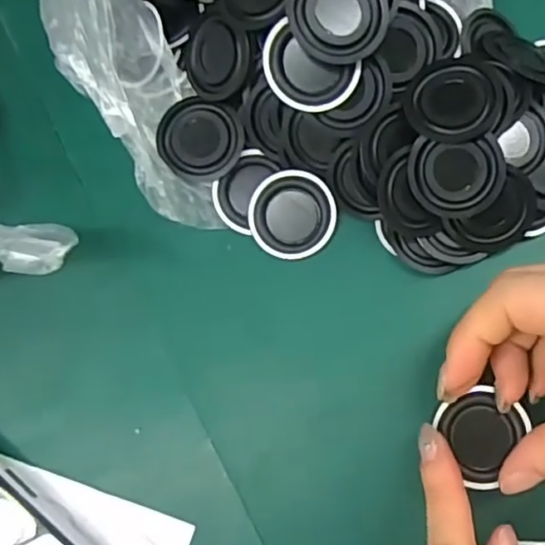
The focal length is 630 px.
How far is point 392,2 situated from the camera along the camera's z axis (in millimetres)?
250

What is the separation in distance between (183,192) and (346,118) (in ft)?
0.263

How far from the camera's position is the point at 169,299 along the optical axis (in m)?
0.290

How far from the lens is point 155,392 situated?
285 mm

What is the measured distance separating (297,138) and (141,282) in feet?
0.314

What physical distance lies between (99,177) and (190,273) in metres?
0.069

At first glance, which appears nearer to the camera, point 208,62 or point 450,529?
point 450,529

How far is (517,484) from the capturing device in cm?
22.2

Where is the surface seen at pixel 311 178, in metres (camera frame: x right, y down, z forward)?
(0.018, -0.042, 0.281)

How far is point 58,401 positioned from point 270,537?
0.111 meters

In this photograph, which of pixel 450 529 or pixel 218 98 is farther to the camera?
pixel 218 98

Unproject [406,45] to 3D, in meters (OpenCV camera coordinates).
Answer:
(0.056, -0.094, 0.258)

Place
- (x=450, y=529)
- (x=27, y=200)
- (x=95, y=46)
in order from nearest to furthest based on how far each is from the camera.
1. (x=450, y=529)
2. (x=95, y=46)
3. (x=27, y=200)

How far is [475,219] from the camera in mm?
257

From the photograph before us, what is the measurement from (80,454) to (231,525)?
0.243 ft

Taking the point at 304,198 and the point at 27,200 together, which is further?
the point at 27,200

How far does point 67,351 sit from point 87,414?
3.0 cm

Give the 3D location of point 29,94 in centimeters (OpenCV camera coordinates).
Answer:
(-11.6, -8.6, 32.5)

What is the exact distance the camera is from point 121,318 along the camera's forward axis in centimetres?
29.2

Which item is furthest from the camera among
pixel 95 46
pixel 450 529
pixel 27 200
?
pixel 27 200

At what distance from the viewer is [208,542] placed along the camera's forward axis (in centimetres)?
26.9

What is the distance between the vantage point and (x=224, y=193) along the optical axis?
291 millimetres

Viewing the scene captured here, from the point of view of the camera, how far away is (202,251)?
0.292m
